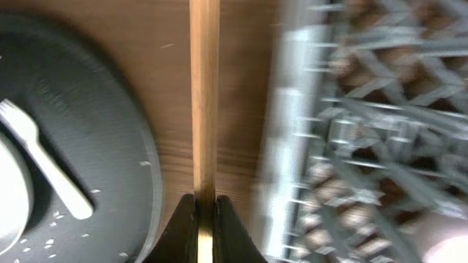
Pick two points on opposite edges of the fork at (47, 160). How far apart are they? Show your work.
Actual span ~ 16.9 cm
Edge pixels: (2, 102), (90, 216)
Apparent span = sqrt((90 - 2)**2 + (216 - 102)**2) = 144 px
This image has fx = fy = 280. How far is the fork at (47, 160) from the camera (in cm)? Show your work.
Depth = focal length * actual span / apparent span = 280 * 16.9 / 144 = 32.9 cm
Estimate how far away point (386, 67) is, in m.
0.24
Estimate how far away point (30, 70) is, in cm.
31.1
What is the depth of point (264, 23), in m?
0.27
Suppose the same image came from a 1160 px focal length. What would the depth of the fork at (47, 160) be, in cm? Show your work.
Depth = focal length * actual span / apparent span = 1160 * 16.9 / 144 = 136.1 cm
